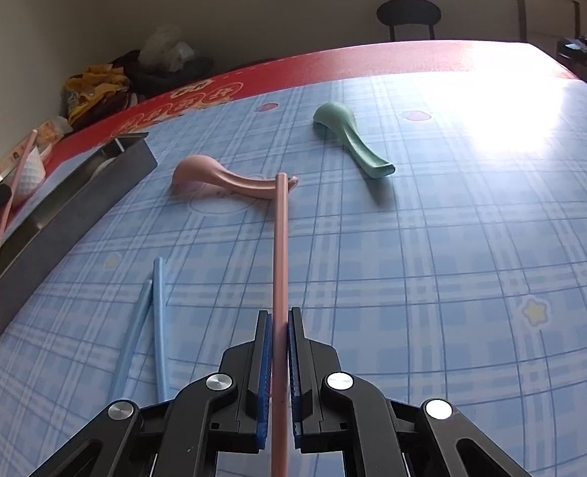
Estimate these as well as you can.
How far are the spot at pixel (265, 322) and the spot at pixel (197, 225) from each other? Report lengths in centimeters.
13.6 centimeters

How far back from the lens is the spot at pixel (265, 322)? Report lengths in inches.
4.3 inches

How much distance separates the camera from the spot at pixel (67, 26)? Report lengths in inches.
31.7 inches

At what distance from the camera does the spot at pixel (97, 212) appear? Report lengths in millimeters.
276 millimeters

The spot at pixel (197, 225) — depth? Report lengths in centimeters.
22.5 centimeters

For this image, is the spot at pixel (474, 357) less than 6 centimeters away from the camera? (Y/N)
N

